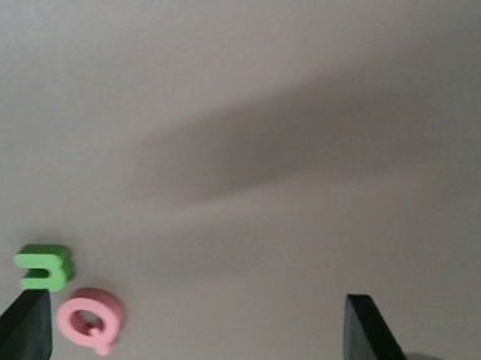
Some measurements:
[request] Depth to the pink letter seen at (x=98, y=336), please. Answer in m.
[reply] 0.264
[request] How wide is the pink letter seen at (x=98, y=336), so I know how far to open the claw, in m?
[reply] 0.032
